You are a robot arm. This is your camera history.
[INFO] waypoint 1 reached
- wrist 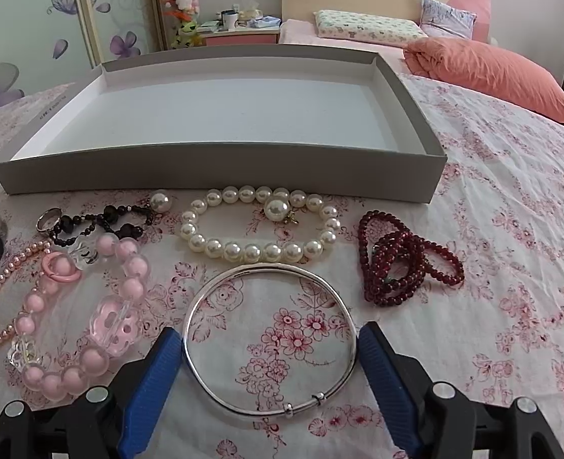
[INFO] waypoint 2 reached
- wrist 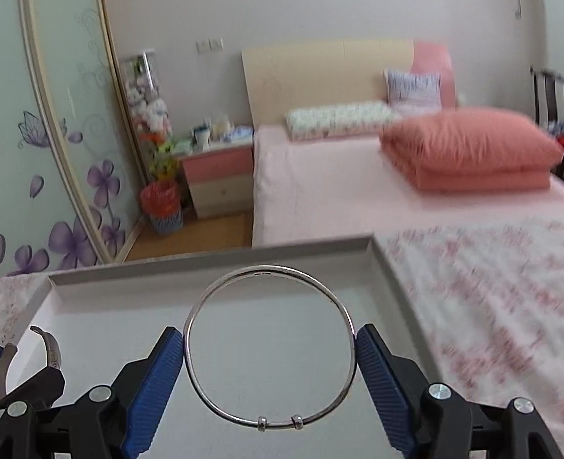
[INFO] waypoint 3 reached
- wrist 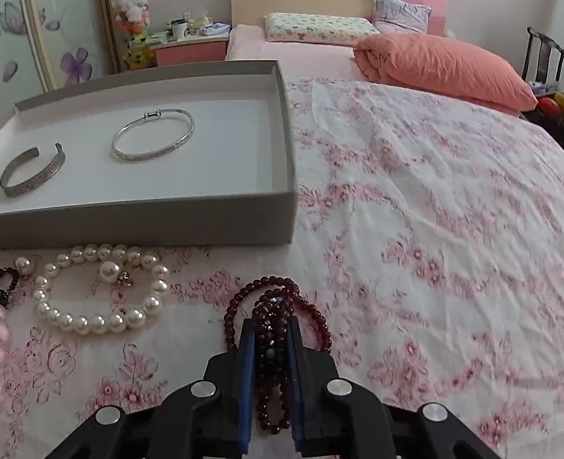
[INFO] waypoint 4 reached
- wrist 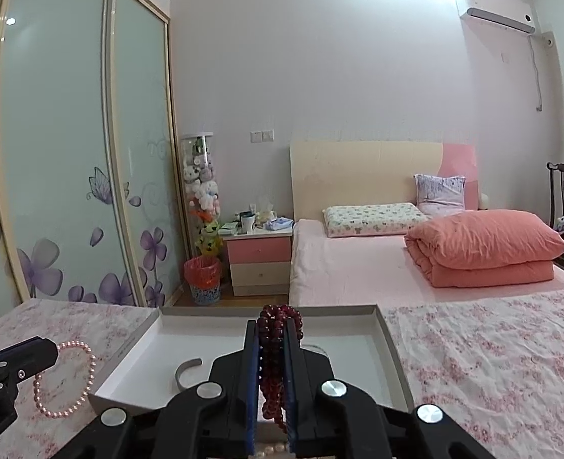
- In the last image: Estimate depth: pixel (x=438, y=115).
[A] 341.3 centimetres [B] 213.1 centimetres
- B
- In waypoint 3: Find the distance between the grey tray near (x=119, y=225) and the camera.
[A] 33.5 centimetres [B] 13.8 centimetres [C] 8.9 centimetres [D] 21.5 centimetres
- B
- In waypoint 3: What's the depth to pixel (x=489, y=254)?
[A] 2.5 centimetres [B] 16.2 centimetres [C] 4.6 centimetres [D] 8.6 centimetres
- B
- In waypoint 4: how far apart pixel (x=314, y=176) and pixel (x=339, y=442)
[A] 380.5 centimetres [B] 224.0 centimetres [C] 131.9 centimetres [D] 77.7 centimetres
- B
